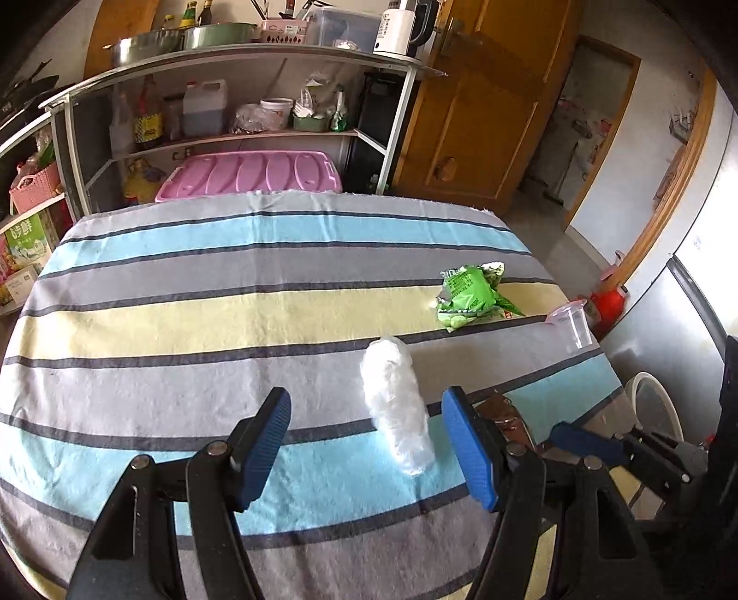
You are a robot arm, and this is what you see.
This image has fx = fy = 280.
How much more depth does the metal shelf at (231,93) have than the green snack bag at (471,296)? Roughly is fine. Reply in plain English.
Answer: Relative to the green snack bag at (471,296), the metal shelf at (231,93) is further back by 21 inches.
Checking: how far is the crumpled white plastic wrap at (399,402) from my camera right now? Roughly is fine. Reply in plain English.
Answer: The photo places the crumpled white plastic wrap at (399,402) at a depth of 5 inches.
What distance is the pink lidded box at (249,173) from the camera at? Roughly is fine. Reply in plain English.
Answer: Relative to the camera, the pink lidded box at (249,173) sits at a depth of 28 inches.
As seen in the photo, which lies farther from the camera: the wooden door at (485,93) or the striped tablecloth at (185,323)? Reply in plain English.
Answer: Of the wooden door at (485,93) and the striped tablecloth at (185,323), the one sitting further away is the wooden door.
Measure how far point (195,311) and the crumpled white plastic wrap at (399,402) are from each other. Roughly is fine. Reply in plain English.
Answer: The Euclidean distance from point (195,311) to the crumpled white plastic wrap at (399,402) measures 5 inches.
Point (412,77) and point (349,96): which of them is farther from the lens? Reply in plain English.
Answer: Of point (412,77) and point (349,96), the one farther from the camera is point (349,96).
